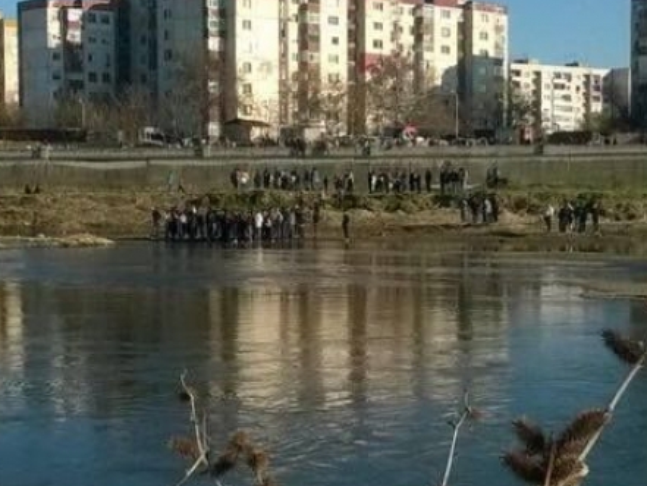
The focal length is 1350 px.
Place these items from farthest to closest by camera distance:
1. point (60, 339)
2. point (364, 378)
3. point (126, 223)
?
point (126, 223) > point (60, 339) > point (364, 378)

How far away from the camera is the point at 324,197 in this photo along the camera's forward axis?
186 feet

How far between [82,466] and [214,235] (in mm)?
37949

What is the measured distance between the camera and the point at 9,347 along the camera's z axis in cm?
1968

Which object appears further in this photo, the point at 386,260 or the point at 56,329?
the point at 386,260

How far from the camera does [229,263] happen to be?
3776 cm

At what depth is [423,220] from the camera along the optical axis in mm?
53742

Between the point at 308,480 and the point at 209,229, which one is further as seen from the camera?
the point at 209,229

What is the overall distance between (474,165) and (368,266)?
3041cm

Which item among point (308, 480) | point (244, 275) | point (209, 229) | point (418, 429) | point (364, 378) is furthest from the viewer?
point (209, 229)

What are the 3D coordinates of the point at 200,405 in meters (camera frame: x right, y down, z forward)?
(-1.26, 1.67, 13.85)

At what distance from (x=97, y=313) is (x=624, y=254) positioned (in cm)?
2174

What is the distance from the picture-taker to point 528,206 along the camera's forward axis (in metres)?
55.7

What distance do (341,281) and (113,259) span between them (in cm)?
1067

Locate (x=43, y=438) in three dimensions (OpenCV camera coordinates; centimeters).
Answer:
(-266, 185, 1287)

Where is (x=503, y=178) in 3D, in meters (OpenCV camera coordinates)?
(8.60, -3.08, 63.94)

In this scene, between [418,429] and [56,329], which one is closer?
[418,429]

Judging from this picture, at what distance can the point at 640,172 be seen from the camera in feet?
214

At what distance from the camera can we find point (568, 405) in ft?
46.6

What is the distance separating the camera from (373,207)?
5493cm

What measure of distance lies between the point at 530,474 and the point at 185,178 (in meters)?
63.3

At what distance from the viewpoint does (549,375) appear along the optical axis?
1654cm

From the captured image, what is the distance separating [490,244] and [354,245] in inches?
182
